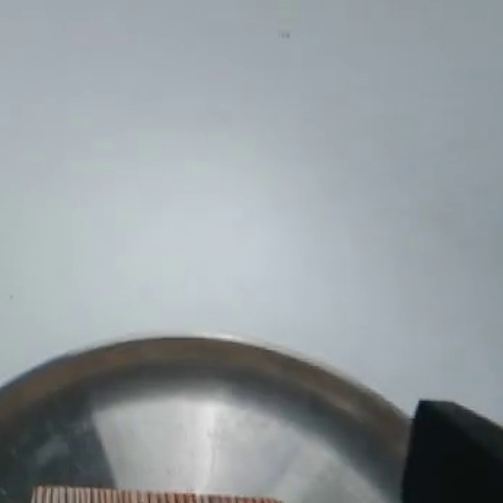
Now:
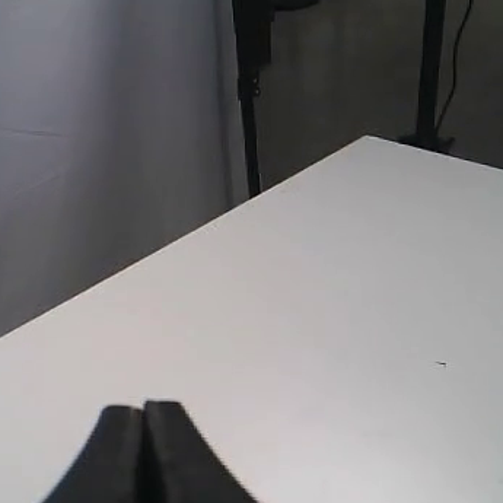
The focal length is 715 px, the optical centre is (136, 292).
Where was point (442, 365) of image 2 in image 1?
[288, 40]
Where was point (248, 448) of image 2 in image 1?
[74, 147]
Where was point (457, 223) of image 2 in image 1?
out of view
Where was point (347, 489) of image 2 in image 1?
[182, 180]
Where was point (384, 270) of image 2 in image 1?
out of view
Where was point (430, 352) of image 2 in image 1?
[276, 27]
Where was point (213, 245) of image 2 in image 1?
out of view
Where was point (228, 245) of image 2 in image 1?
out of view
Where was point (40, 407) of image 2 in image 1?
out of view
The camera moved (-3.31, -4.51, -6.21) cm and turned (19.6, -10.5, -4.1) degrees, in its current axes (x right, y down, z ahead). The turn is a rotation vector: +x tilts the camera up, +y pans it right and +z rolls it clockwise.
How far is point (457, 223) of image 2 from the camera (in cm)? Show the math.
Same point in image 1: out of view, so can't triangulate
Depth by eye ~ 69.2 cm
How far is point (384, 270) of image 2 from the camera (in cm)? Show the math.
Same point in image 1: out of view, so can't triangulate
Depth by eye ~ 65.0 cm
